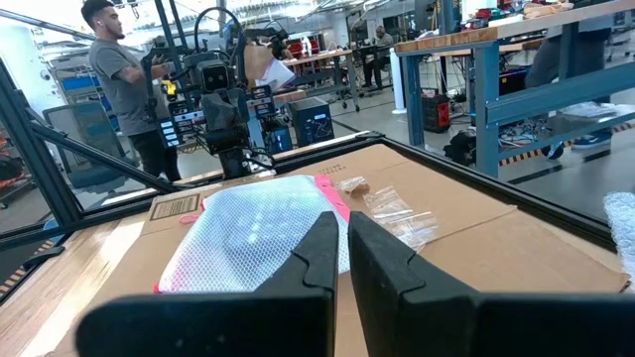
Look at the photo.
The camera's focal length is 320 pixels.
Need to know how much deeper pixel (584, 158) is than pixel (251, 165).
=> About 1.471 metres.
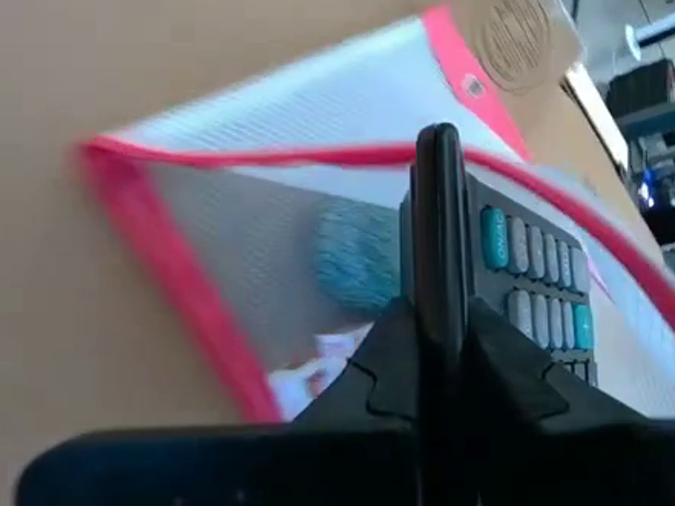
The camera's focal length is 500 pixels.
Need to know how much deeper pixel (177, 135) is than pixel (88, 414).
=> About 0.029 metres.
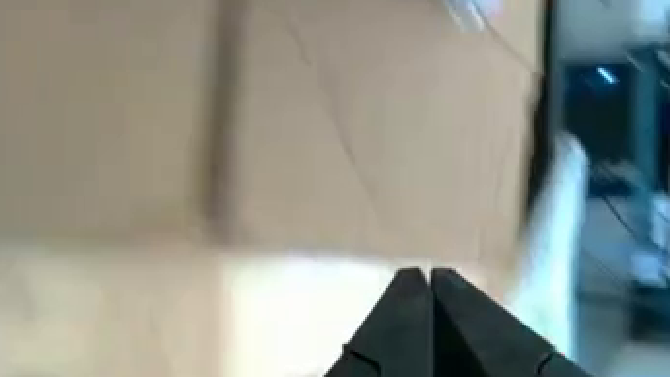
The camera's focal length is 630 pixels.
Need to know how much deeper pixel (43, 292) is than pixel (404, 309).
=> About 0.055 metres.
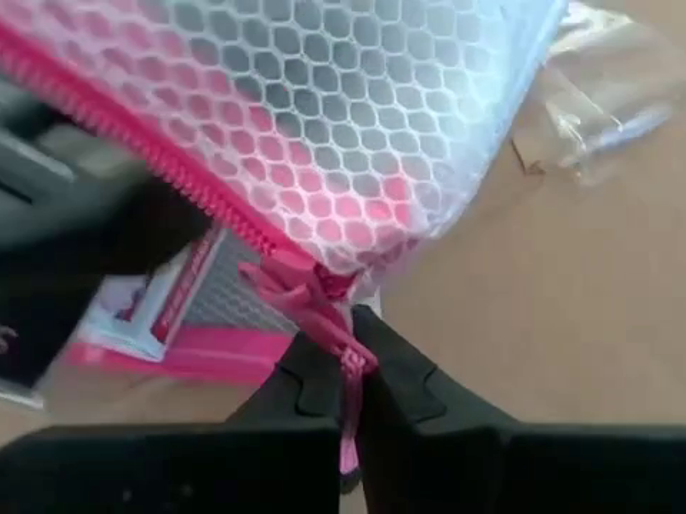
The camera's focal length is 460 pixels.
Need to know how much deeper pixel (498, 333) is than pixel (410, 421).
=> About 0.096 metres.
